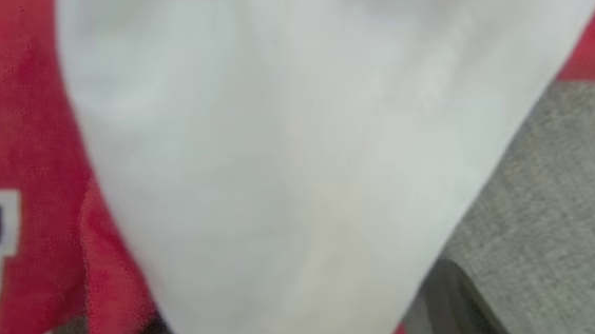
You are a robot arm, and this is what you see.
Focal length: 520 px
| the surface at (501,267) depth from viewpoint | 0.085 meters |
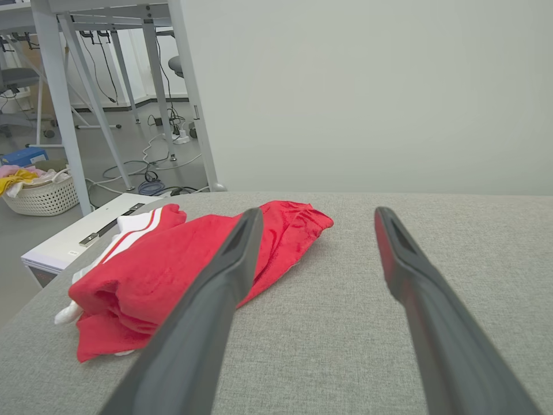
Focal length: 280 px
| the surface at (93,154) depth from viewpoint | 1.866 meters |
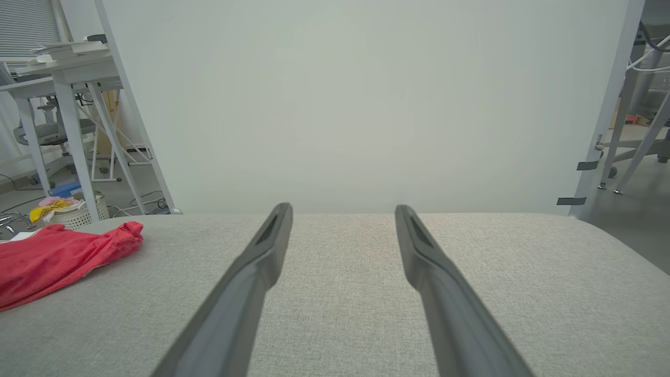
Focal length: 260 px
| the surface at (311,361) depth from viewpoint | 0.237 meters |
